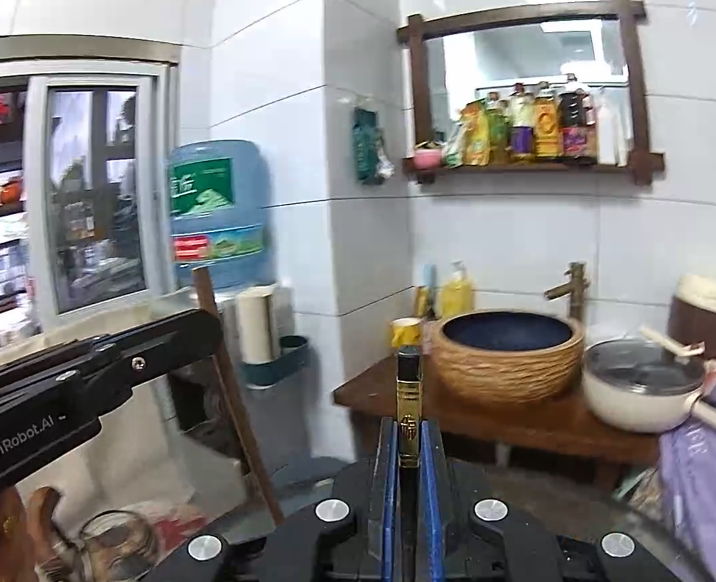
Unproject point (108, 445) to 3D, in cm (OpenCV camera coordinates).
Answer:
(-74.8, 42.9, 99.2)

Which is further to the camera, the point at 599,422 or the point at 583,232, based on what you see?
the point at 583,232

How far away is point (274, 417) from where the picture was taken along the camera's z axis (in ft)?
3.655

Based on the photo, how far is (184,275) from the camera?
1.047m

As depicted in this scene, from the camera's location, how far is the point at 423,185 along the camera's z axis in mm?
1297

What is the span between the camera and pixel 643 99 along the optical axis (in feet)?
2.701

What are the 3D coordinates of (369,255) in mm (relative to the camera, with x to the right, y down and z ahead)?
(33, -101, 1175)

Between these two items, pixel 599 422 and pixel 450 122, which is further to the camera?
pixel 450 122

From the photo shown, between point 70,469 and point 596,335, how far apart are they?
1.562 meters

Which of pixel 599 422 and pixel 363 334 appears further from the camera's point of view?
pixel 363 334

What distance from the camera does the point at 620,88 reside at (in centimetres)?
88.0

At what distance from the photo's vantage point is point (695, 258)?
2.778 feet

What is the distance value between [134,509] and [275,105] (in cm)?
106.9

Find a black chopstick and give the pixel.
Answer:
[408,494]

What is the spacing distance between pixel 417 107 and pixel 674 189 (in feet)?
2.665

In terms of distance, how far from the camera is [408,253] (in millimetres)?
1345

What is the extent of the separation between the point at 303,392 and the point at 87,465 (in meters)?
0.712

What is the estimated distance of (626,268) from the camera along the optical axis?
97.6 cm
